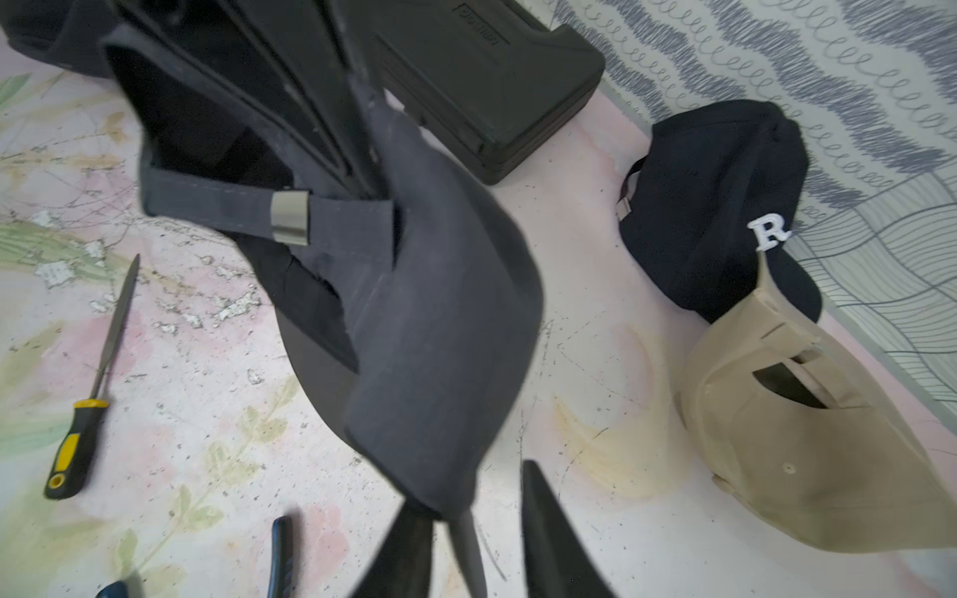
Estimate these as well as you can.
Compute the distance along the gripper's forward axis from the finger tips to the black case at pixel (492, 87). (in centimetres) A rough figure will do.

32 centimetres more.

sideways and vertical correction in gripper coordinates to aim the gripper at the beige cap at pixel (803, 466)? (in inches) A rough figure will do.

To line the gripper up with the beige cap at pixel (803, 466) in its own frame, it should move 11 inches to the right and 7 inches down.

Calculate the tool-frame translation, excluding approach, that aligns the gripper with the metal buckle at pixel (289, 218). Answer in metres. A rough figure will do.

The alignment correction needed for the metal buckle at pixel (289, 218) in the gripper's own frame is 0.06 metres to the left and 0.06 metres up.

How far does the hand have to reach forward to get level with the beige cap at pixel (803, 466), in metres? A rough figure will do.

The beige cap at pixel (803, 466) is 0.14 metres ahead.

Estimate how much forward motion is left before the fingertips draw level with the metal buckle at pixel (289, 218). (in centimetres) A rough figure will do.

Still 3 centimetres.

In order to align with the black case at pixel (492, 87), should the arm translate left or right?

Confirmed: right.

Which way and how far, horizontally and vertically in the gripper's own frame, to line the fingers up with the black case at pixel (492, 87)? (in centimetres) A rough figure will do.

The sideways and vertical offset from the gripper's axis to the black case at pixel (492, 87) is 1 centimetre to the right and 11 centimetres up.

